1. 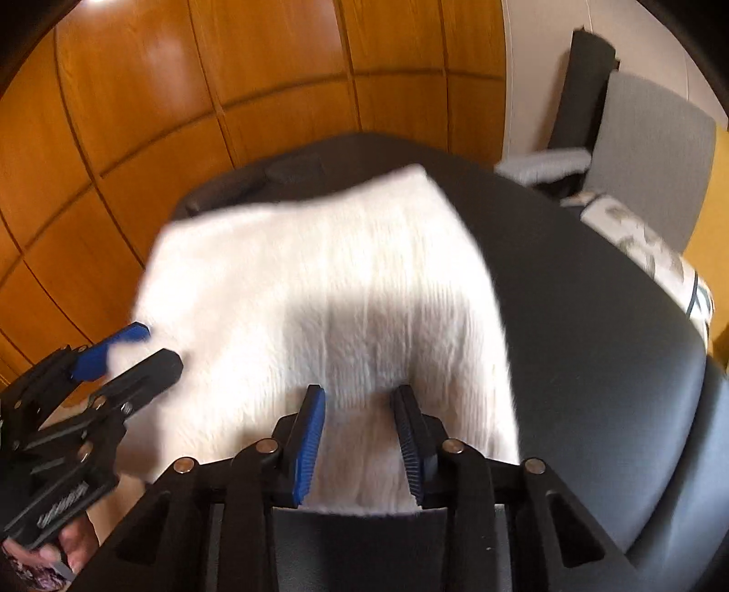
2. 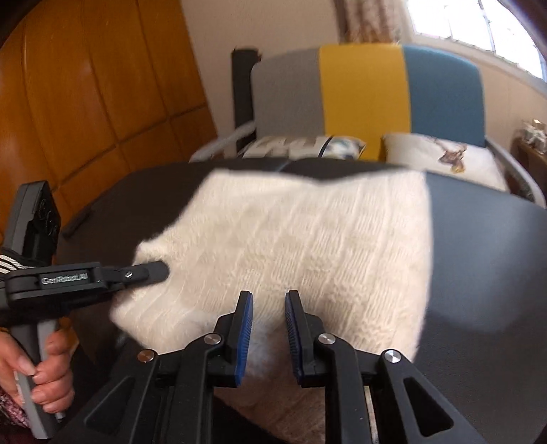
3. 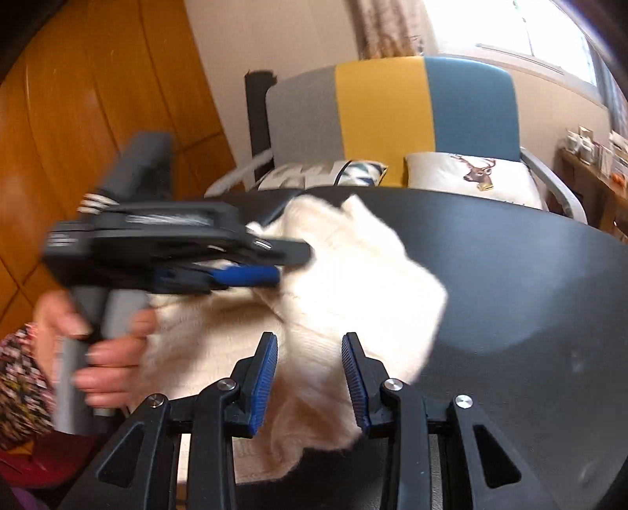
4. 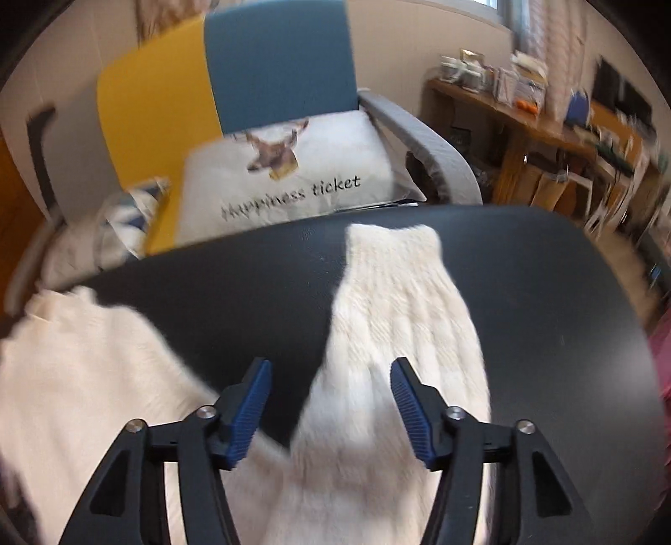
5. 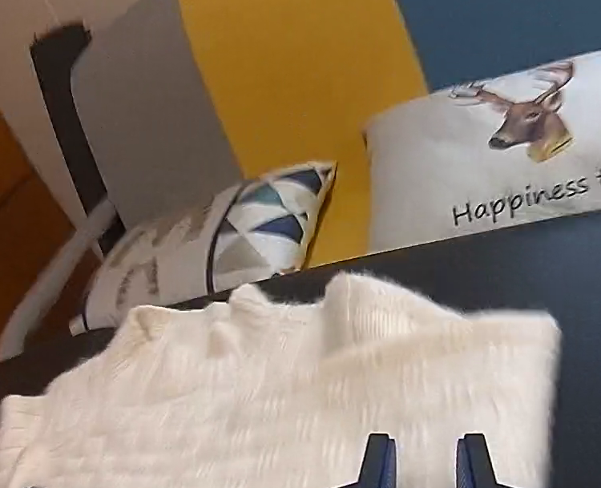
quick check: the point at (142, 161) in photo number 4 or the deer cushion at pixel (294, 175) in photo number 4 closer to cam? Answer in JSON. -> {"estimate": "deer cushion at pixel (294, 175) in photo number 4"}
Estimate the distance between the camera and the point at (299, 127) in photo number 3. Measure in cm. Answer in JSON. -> {"estimate_cm": 97.1}
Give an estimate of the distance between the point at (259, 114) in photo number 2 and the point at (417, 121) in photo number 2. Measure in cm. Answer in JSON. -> {"estimate_cm": 77.0}
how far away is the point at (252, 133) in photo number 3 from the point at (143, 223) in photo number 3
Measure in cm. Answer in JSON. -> {"estimate_cm": 131.9}
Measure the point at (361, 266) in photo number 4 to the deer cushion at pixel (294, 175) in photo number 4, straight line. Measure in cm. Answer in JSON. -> {"estimate_cm": 34.2}
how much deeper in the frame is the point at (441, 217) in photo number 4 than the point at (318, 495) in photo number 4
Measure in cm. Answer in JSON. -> {"estimate_cm": 12.8}
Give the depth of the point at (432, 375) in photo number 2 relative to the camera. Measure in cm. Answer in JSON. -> {"estimate_cm": 10.2}
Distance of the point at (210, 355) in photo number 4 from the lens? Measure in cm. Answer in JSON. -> {"estimate_cm": 17.0}
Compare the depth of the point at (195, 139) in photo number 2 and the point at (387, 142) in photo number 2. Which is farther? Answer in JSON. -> {"estimate": "point at (195, 139) in photo number 2"}
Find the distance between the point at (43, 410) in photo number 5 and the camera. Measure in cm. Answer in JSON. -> {"estimate_cm": 40.1}
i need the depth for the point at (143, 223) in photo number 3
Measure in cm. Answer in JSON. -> {"estimate_cm": 9.9}
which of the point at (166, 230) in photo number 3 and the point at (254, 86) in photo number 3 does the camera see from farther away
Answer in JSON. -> {"estimate": "point at (254, 86) in photo number 3"}
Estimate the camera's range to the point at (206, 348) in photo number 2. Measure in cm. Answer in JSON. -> {"estimate_cm": 6.6}
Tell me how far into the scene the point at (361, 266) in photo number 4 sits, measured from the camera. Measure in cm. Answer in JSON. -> {"estimate_cm": 20.4}
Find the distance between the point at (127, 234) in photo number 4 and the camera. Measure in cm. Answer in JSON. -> {"estimate_cm": 46.0}
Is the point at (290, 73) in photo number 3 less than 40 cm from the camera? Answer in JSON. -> {"estimate": false}
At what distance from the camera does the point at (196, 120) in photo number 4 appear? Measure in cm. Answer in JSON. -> {"estimate_cm": 51.2}
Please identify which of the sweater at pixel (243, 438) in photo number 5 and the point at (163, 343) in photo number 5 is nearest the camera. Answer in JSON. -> {"estimate": "sweater at pixel (243, 438) in photo number 5"}
